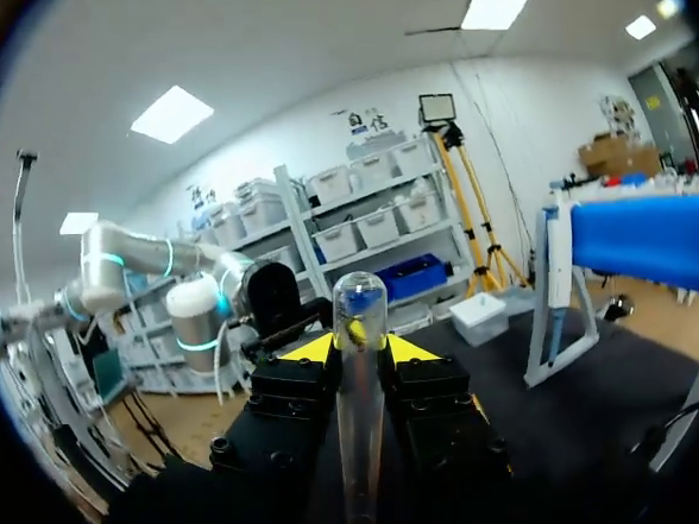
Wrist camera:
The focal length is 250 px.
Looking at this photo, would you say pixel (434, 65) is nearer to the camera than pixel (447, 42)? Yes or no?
no

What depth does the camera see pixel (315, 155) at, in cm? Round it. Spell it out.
two hundred thirty centimetres

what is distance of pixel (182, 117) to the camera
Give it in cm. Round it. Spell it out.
one hundred fifty-nine centimetres

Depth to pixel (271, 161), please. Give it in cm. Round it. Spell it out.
two hundred thirty-six centimetres

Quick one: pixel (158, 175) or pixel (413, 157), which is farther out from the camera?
pixel (158, 175)

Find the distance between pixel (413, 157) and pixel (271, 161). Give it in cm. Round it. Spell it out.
one hundred forty-seven centimetres

